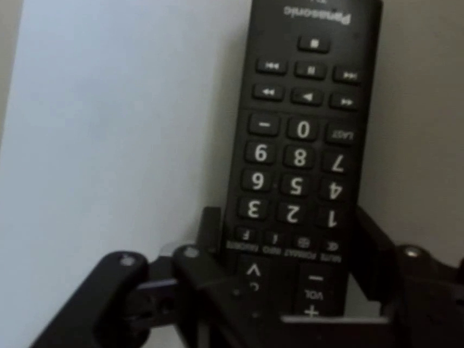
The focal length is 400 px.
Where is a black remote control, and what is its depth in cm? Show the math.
Position in the image: (289, 222)
Edges: (235, 140), (361, 156)
Size in pixels = √((361 - 235)² + (156 - 140)²) = 127 px
Real size ≈ 4.5 cm
Distance = focal length · real size / size in pixels = 400 · 4.5 / 127 = 14.2 cm
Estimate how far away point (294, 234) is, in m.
0.138
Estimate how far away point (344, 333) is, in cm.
9.1
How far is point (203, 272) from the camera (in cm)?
10.9
